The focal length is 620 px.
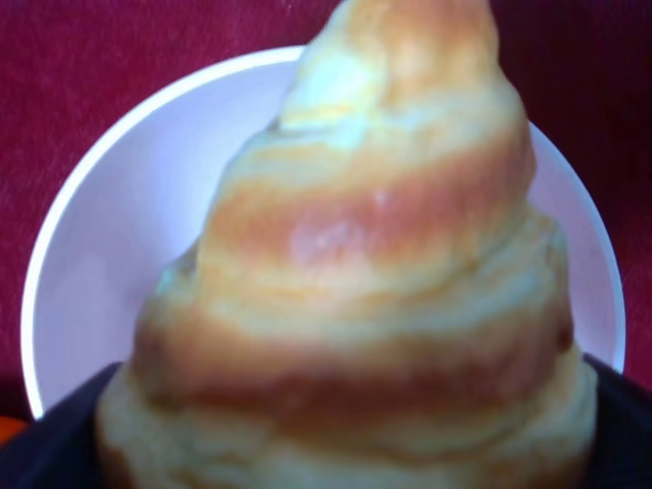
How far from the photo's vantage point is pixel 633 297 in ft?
0.748

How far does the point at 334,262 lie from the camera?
76 mm

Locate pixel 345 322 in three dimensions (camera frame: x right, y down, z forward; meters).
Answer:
(0.002, 0.010, 0.075)

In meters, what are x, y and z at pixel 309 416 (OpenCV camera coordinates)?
(-0.002, 0.021, 0.074)

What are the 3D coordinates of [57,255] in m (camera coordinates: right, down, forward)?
(-0.066, 0.003, 0.155)

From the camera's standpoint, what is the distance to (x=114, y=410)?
0.087 metres

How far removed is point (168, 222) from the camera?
0.635 feet

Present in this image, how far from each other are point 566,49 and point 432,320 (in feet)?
0.556

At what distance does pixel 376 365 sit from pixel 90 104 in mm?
177

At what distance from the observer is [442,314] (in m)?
0.077

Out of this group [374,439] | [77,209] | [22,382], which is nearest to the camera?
[374,439]

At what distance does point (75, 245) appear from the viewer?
0.525 ft

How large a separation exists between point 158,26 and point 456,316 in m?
0.172

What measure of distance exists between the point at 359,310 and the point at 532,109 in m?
0.166

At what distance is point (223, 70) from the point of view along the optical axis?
14.5cm

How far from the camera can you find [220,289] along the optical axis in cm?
8.0

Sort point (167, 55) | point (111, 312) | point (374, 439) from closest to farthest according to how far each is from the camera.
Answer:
point (374, 439) → point (111, 312) → point (167, 55)

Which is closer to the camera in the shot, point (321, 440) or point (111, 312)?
point (321, 440)

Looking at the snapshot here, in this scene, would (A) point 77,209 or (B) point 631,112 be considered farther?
(B) point 631,112

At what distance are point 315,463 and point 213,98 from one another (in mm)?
105

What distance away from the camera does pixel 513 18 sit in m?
0.210

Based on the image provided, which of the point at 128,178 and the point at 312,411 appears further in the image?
the point at 128,178

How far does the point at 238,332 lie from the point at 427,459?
27 mm
